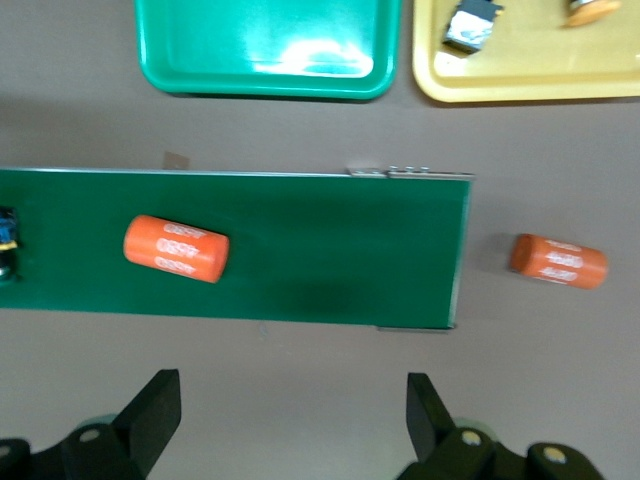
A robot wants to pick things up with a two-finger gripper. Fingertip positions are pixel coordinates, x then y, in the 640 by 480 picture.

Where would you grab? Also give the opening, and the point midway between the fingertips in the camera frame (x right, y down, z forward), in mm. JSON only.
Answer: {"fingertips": [[175, 278], [183, 213]], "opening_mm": 67, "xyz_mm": [-138, 5, 373]}

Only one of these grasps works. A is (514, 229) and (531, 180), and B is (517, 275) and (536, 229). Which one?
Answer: B

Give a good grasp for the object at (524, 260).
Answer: [[544, 284], [565, 231]]

